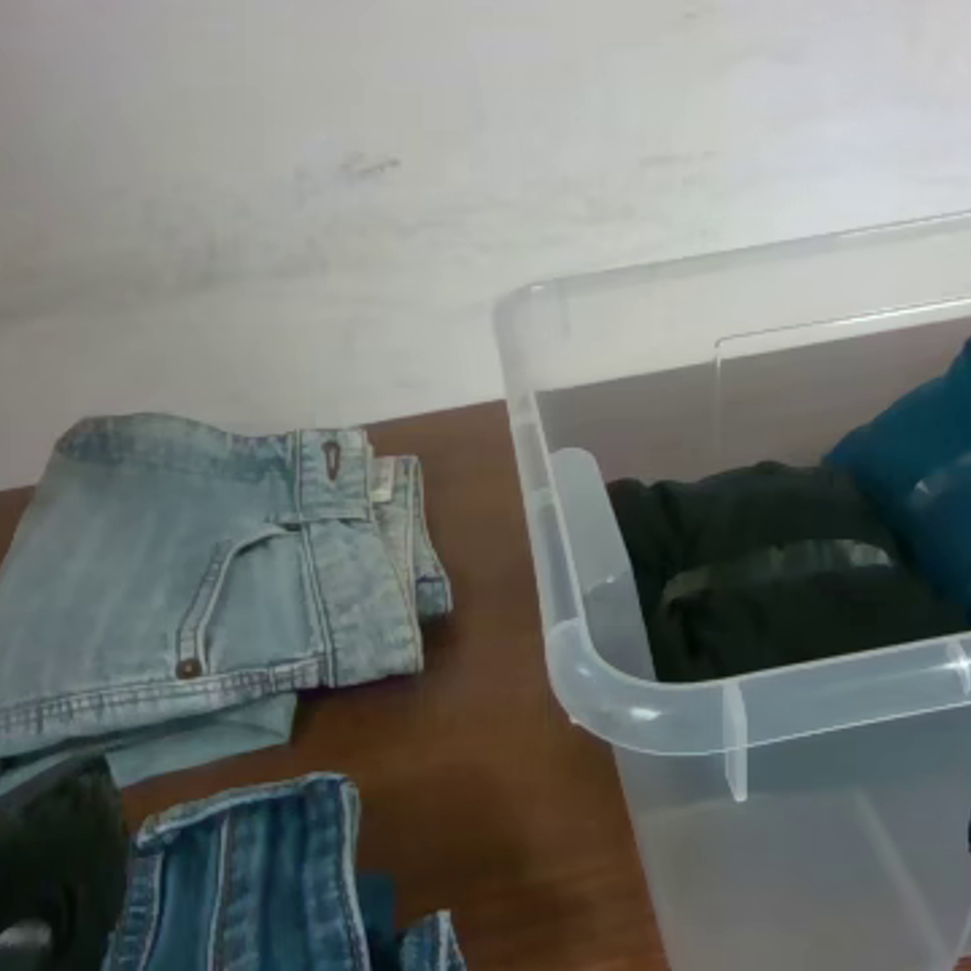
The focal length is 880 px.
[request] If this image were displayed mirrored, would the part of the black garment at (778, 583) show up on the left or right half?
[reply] Left.
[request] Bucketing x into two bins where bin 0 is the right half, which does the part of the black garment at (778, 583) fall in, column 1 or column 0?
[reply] Column 0.
